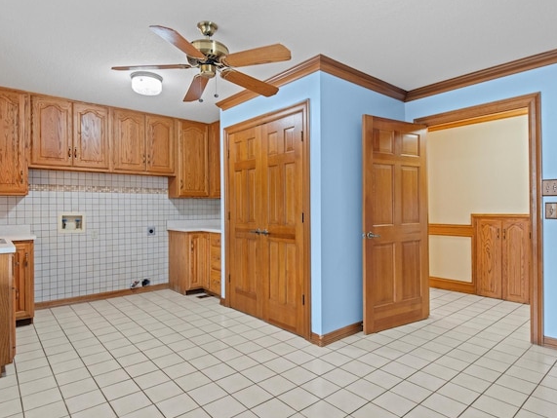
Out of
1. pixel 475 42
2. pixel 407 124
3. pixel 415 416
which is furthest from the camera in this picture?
pixel 407 124

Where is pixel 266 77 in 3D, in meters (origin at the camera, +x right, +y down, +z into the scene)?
(-0.11, -1.26, 3.30)

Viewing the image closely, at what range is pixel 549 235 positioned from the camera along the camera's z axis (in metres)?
2.93

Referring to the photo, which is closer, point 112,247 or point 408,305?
point 408,305

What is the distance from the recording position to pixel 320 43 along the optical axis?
267 cm

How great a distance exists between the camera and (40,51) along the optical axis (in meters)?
2.75

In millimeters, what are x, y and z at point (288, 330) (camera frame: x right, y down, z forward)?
(90, 1147, 3271)

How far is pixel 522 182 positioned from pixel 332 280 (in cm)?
293

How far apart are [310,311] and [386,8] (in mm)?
2363

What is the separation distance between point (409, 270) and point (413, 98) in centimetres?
185

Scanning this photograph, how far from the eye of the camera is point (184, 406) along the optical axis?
203 cm

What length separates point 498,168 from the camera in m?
4.45

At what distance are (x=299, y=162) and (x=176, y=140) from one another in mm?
2436

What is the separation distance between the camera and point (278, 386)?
2.27 metres

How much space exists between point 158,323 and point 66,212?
196cm

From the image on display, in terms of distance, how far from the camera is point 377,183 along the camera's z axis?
3.25 metres

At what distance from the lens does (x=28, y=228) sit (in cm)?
401

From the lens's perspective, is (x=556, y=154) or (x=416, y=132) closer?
(x=556, y=154)

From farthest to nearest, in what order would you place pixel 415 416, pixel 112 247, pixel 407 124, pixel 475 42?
pixel 112 247, pixel 407 124, pixel 475 42, pixel 415 416

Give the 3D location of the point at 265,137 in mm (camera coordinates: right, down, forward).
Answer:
(-130, -721, 3501)

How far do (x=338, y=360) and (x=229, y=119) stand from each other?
2.82 metres

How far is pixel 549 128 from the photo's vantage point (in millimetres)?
2929
